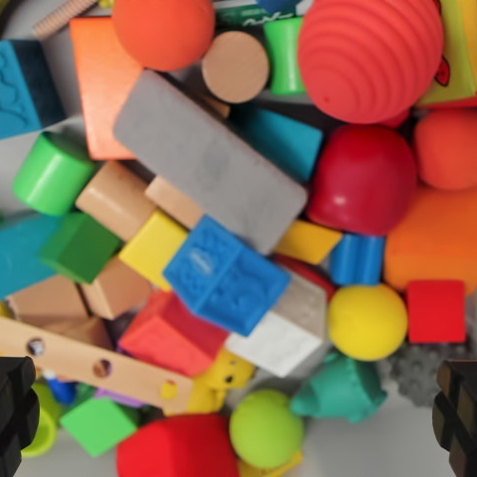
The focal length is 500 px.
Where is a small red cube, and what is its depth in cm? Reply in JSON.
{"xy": [434, 311], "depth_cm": 38.5}
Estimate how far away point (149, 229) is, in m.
0.350
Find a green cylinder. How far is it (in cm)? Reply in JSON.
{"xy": [53, 173], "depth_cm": 33.9}
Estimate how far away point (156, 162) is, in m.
0.321
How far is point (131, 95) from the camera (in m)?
0.314
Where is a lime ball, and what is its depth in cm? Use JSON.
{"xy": [264, 428], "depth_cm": 40.3}
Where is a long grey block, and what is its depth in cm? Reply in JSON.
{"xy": [208, 162], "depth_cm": 31.1}
